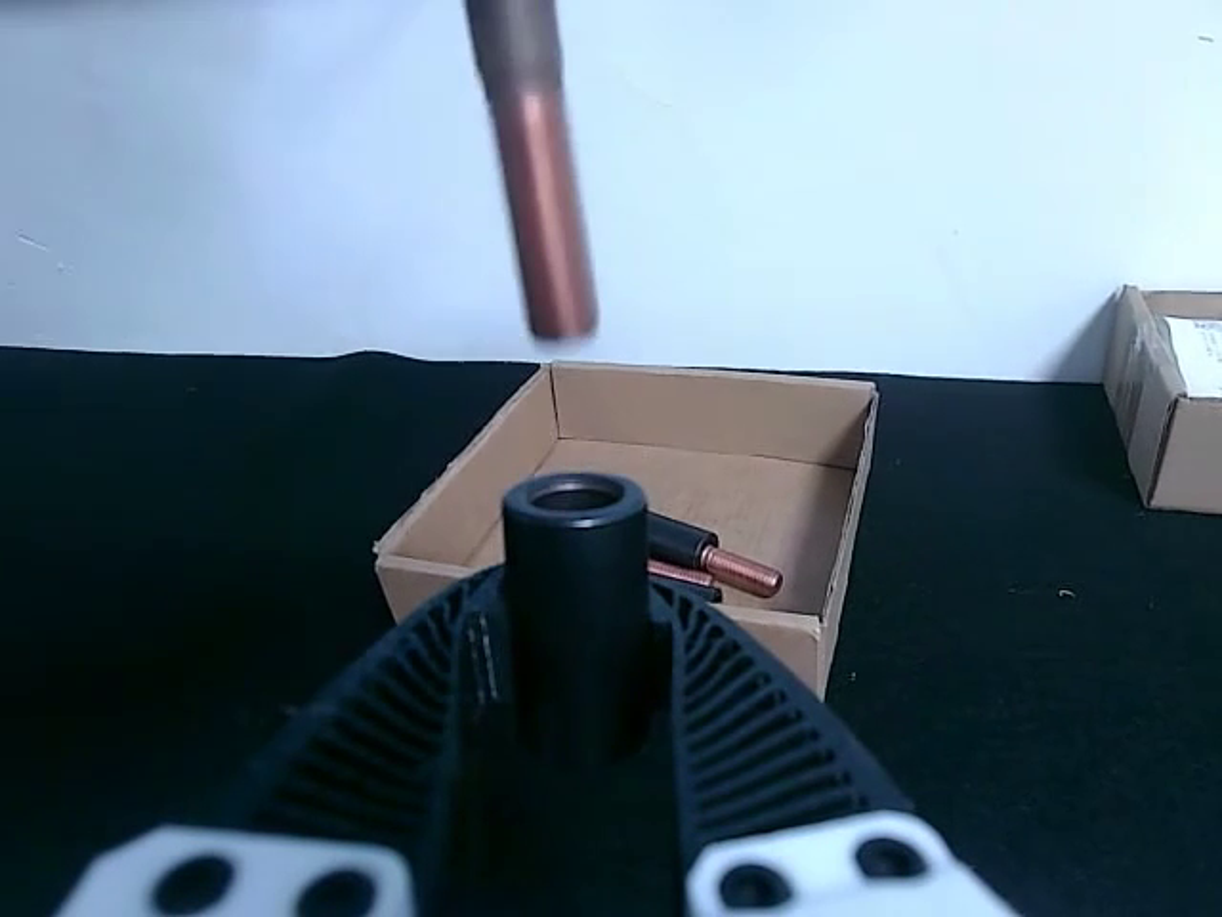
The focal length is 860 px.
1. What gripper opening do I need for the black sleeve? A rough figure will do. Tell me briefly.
About 18 mm.
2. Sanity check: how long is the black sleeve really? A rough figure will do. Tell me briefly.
Somewhere around 39 mm.
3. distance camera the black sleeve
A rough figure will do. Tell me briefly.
Approximately 107 mm.
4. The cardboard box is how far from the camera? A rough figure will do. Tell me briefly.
About 407 mm from the camera.
